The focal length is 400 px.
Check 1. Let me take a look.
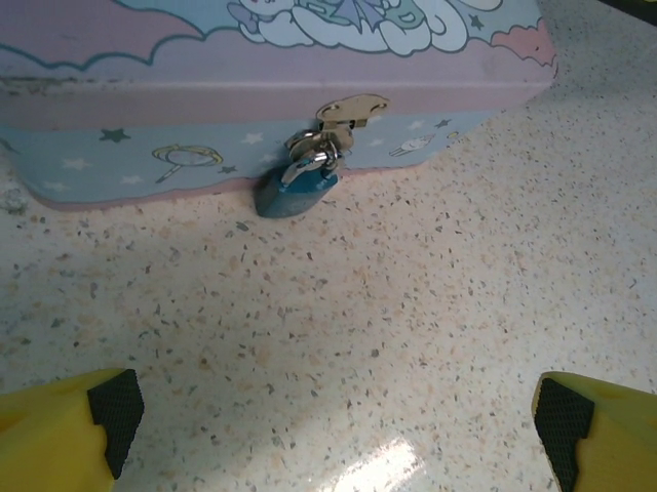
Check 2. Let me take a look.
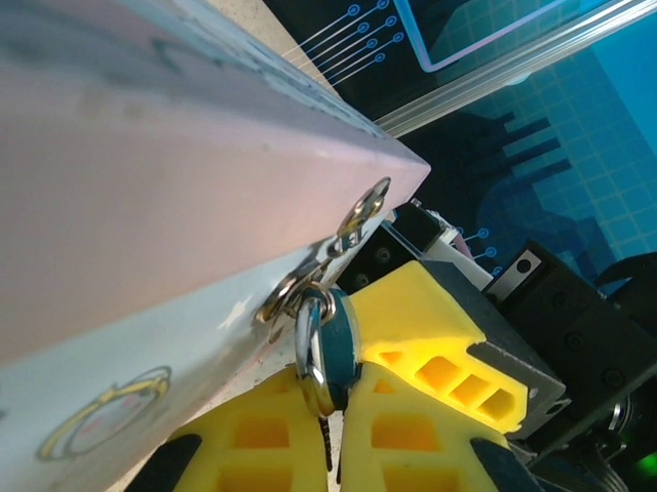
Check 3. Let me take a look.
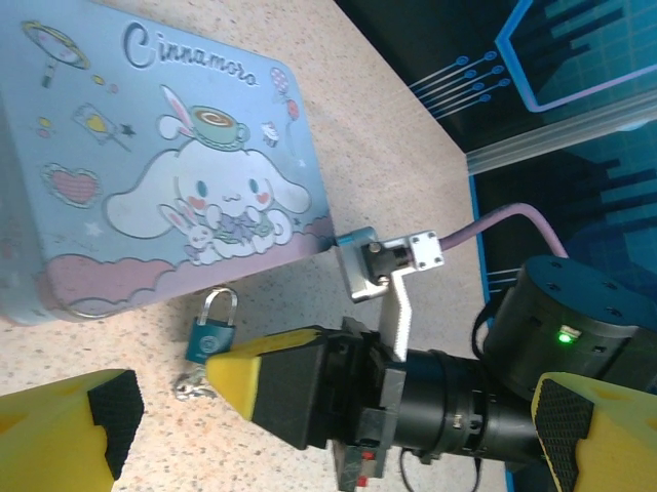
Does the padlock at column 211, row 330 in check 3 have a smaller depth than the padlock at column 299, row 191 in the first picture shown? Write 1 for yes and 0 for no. 0
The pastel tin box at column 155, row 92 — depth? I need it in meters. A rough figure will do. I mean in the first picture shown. about 0.08 m
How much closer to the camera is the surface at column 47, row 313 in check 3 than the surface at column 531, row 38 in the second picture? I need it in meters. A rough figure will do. 0.56 m
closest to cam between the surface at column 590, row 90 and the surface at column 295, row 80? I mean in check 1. the surface at column 295, row 80
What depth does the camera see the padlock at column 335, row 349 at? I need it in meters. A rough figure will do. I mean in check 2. about 0.09 m
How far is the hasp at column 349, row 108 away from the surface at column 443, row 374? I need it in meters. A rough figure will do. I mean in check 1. about 0.12 m
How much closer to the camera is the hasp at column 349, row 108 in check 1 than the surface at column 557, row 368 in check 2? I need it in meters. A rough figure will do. 0.03 m
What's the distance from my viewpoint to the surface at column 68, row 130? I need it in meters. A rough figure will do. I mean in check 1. about 0.08 m
